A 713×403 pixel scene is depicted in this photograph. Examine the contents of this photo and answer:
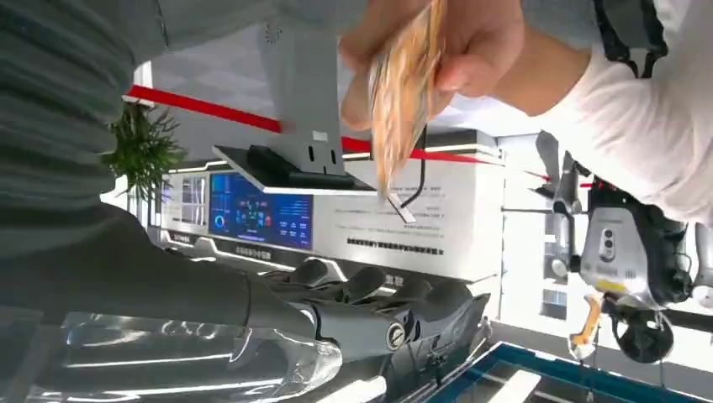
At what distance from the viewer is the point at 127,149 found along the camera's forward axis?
2574 millimetres

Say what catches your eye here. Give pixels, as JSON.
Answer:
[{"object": "card", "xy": [404, 88]}]

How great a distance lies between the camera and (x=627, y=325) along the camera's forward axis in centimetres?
159.3

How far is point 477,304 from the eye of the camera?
3.621m

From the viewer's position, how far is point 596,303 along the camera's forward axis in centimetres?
159.2

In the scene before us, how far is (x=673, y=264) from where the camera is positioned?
1406 millimetres

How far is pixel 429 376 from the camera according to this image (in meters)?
3.274

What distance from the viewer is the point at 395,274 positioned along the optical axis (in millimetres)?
6884
